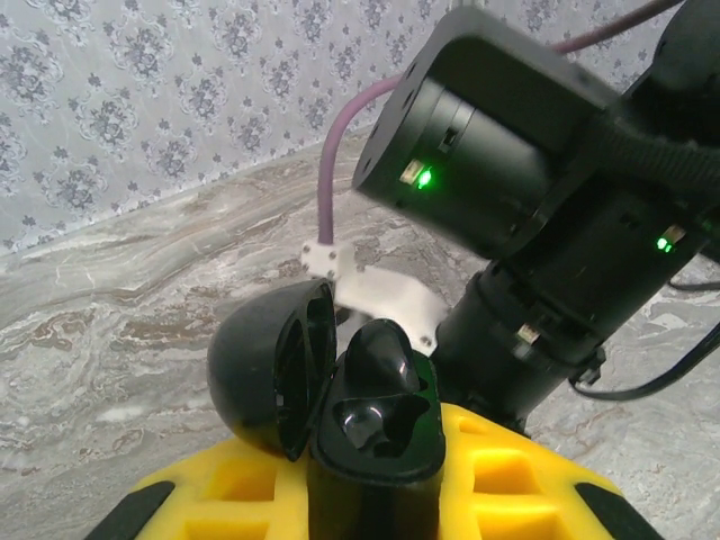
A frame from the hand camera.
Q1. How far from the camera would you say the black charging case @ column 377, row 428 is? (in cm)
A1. Somewhere near 7.2 cm.

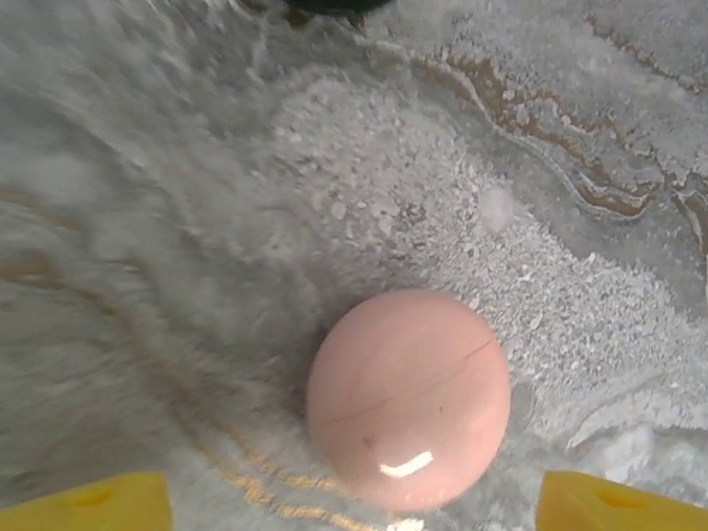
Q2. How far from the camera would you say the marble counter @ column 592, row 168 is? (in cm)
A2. Somewhere near 17.2 cm.

